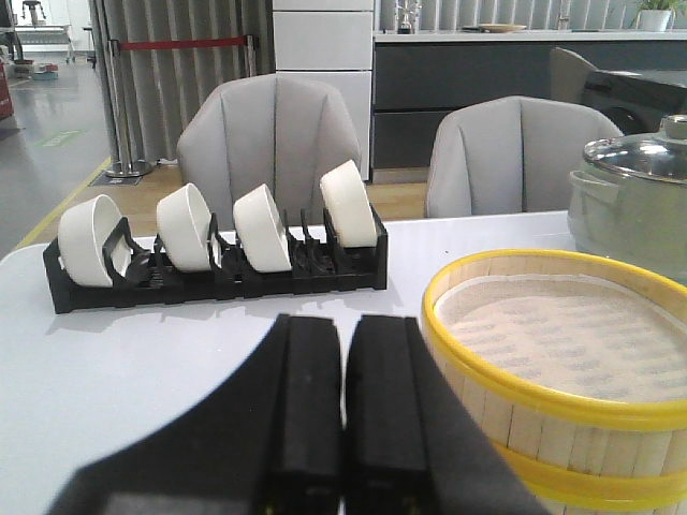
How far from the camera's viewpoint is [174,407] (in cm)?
48.0

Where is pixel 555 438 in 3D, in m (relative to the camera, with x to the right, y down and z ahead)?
(0.124, 0.120, 0.312)

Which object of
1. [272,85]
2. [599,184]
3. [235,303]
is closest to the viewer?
[235,303]

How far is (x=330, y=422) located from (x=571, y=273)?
458 millimetres

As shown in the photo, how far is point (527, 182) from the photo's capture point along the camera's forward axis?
110.9 centimetres

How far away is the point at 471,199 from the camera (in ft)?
3.489

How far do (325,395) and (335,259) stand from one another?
60.1cm

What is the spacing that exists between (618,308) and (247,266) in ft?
1.364

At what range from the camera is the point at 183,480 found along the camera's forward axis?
6.1 cm

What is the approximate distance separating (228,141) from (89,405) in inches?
42.29

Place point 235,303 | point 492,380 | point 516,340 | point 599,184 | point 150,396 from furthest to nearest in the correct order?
point 599,184 → point 235,303 → point 150,396 → point 516,340 → point 492,380

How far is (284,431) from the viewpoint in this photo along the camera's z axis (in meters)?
0.077

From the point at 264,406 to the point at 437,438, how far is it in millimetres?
26

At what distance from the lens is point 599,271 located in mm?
475

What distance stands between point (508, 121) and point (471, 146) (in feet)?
0.354

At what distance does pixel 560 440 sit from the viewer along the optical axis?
311 mm

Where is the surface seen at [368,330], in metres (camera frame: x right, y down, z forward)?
(0.005, 0.020, 0.106)

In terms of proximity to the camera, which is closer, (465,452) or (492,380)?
(465,452)

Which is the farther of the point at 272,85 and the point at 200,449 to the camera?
the point at 272,85

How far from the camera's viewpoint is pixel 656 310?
0.444m

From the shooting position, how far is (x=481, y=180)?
1.071 metres

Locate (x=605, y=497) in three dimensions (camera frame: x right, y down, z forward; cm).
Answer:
(15.7, 15.8, 31.8)

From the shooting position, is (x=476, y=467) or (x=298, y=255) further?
(x=298, y=255)
